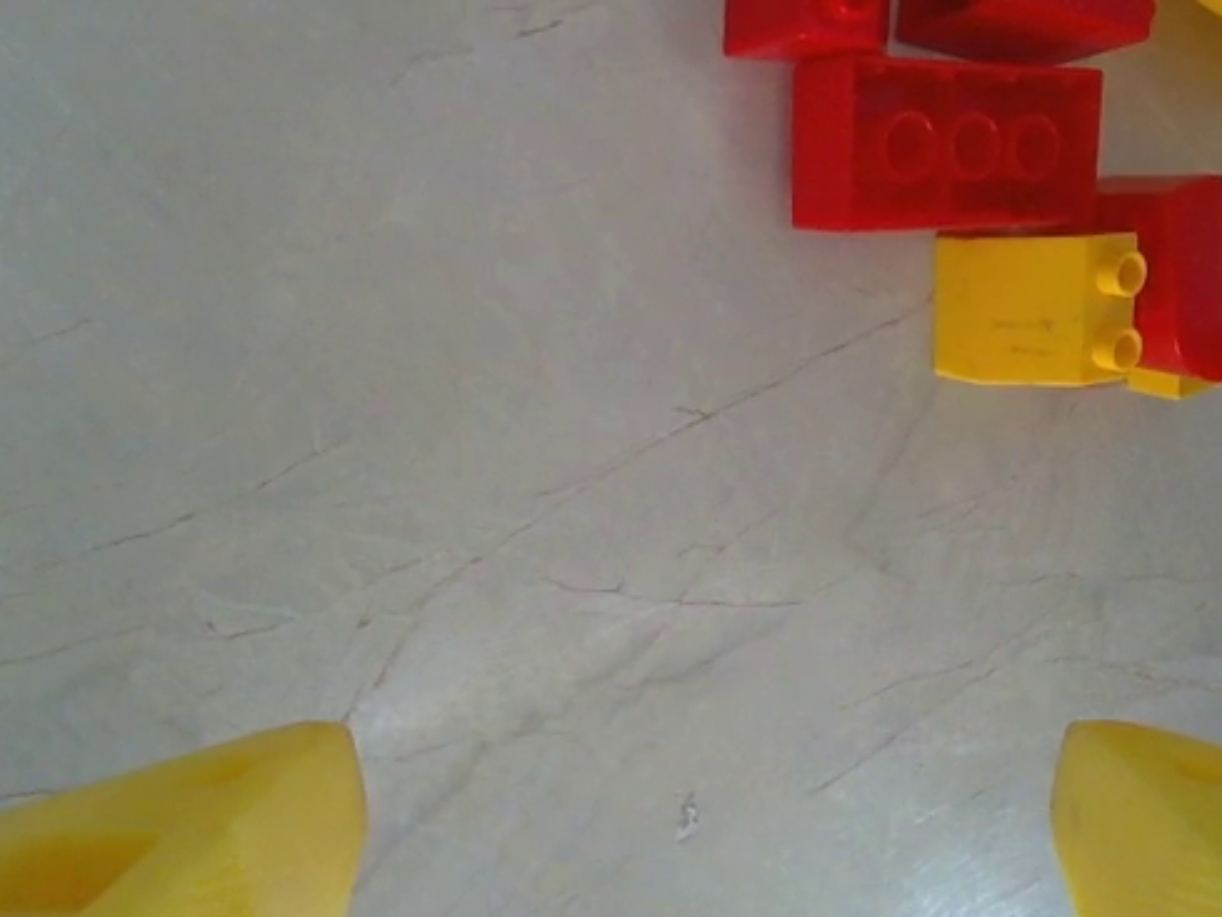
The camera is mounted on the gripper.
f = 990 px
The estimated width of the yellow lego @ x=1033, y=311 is 4.1 cm.
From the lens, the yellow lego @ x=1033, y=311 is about 20.7 cm away.
